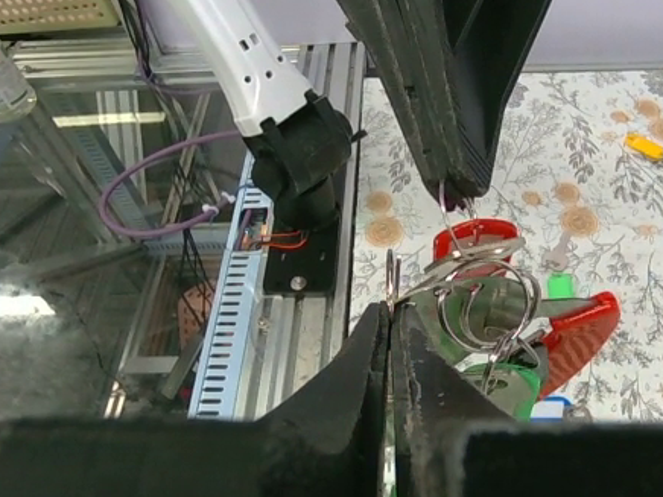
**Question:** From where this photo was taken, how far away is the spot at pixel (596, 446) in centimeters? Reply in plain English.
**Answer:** The camera sees the spot at pixel (596, 446) at a depth of 3.2 centimetres.

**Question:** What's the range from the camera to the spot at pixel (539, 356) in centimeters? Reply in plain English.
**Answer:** The spot at pixel (539, 356) has a depth from the camera of 15.0 centimetres.

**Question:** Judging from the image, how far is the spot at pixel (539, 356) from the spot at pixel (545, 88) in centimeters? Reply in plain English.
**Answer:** Measured in 3D, the distance from the spot at pixel (539, 356) to the spot at pixel (545, 88) is 64.6 centimetres.

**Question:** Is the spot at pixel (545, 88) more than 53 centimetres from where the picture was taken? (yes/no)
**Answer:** Yes.

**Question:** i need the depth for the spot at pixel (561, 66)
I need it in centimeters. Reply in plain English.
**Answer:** The spot at pixel (561, 66) appears at a camera distance of 77.1 centimetres.

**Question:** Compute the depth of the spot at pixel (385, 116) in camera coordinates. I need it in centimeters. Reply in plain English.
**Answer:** The camera is separated from the spot at pixel (385, 116) by 72.2 centimetres.

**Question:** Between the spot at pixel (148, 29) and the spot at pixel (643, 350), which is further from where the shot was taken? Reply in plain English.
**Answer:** Seen from the camera, of the spot at pixel (643, 350) and the spot at pixel (148, 29) the further one is the spot at pixel (148, 29).

